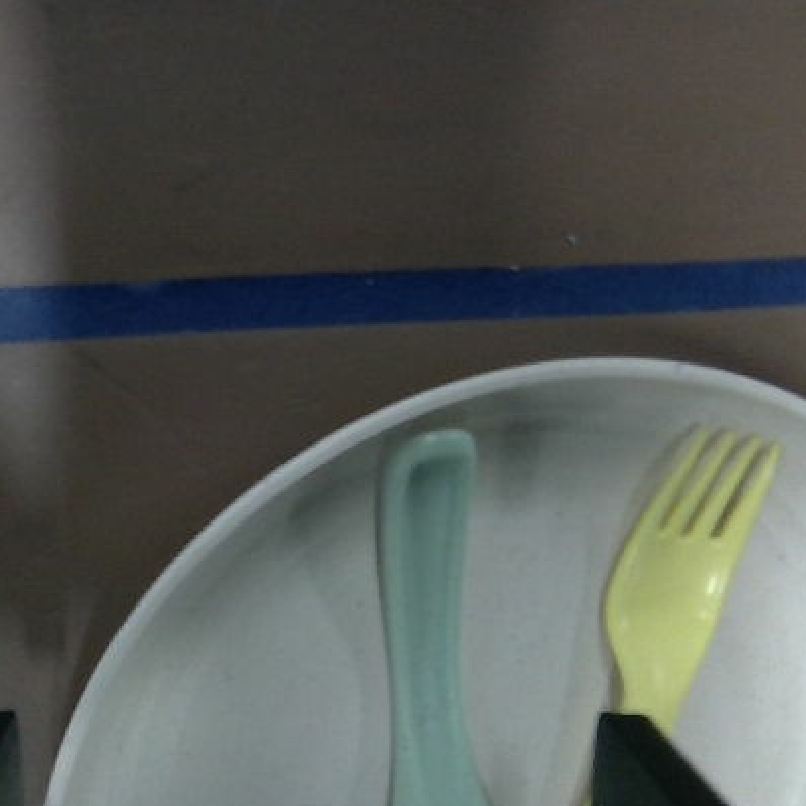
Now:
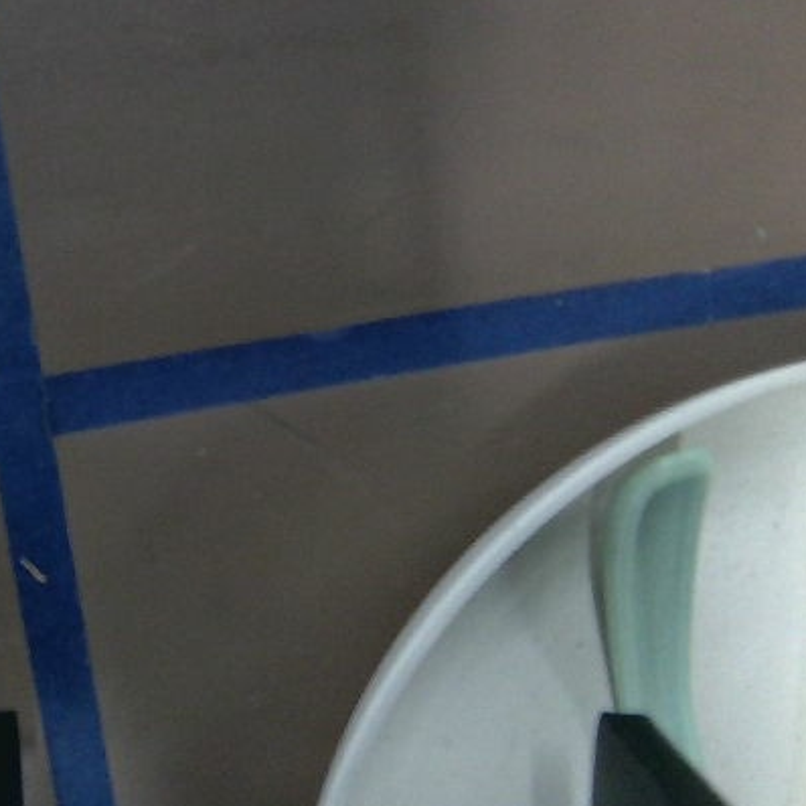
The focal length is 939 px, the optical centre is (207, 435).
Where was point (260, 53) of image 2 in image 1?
[97, 16]
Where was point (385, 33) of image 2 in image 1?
[220, 10]
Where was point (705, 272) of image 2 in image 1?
[515, 269]
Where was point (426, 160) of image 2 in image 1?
[251, 135]
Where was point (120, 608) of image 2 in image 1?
out of view
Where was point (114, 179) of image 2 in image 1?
out of view
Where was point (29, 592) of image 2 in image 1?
out of view
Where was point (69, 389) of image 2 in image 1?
out of view
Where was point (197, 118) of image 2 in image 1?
[32, 70]
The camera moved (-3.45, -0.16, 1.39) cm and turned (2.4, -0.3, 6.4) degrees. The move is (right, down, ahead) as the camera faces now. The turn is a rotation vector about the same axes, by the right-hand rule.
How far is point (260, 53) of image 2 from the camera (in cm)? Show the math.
Match in image 1: (97, 16)
Lens distortion: small
Corrected for the turn = (97, 16) rotated by (-2.4, 0.3, -6.4) degrees = (61, 77)
Shift in x = 61 - 260 = -199 px
Pixels from centre = 61 - 207 = -146 px
Depth = (focal length * move right - pixels from centre * move ahead) / shift = (939 * (-3.45) - (-146) * 1.39) / (-199) = (-3239.55 - (-202.94)) / (-199) = -3036.61 / (-199) = 15.3 cm
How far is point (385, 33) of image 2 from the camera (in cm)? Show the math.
Match in image 1: (220, 10)
Lens distortion: small
Corrected for the turn = (220, 10) rotated by (-2.4, 0.3, -6.4) degrees = (180, 57)
Shift in x = 180 - 385 = -205 px
Pixels from centre = 180 - 207 = -27 px
Depth = (focal length * move right - pixels from centre * move ahead) / shift = (939 * (-3.45) - (-27) * 1.39) / (-205) = (-3239.55 - (-37.53)) / (-205) = -3202.02 / (-205) = 15.6 cm
